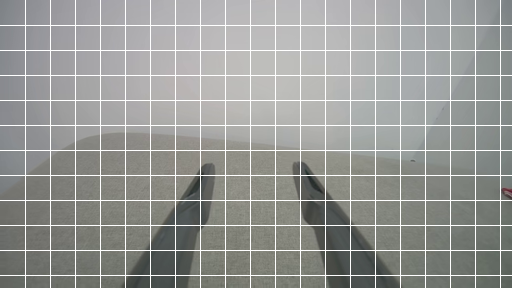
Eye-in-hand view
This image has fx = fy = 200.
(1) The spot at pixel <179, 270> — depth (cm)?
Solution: 6.1 centimeters
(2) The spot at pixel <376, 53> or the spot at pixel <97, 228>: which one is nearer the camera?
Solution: the spot at pixel <97, 228>
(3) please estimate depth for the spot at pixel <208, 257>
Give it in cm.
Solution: 20.0 centimeters
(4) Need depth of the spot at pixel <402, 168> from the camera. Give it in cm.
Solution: 42.8 centimeters
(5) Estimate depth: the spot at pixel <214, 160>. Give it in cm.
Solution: 35.5 centimeters
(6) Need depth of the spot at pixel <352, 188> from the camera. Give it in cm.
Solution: 32.7 centimeters
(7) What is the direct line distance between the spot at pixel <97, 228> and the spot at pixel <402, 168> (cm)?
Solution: 54.9 centimeters
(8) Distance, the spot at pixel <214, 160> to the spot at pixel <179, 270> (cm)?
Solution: 29.8 centimeters
